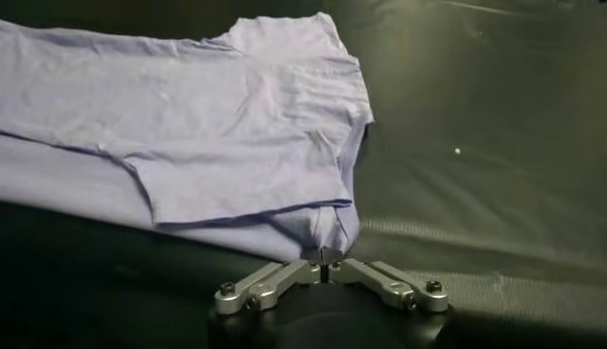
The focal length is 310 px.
* **pixel (435, 105) depth from viewpoint:** 36 centimetres
* **foreground pick, pixel (94, 133) vs pixel (103, 279):** pixel (103, 279)
* **nearer of pixel (41, 305) and pixel (415, 169):** pixel (41, 305)
* **pixel (188, 211) range from camera:** 26 centimetres
* **straight-line distance pixel (571, 114) to pixel (41, 305):** 53 centimetres
* **measured depth of pixel (571, 114):** 35 centimetres
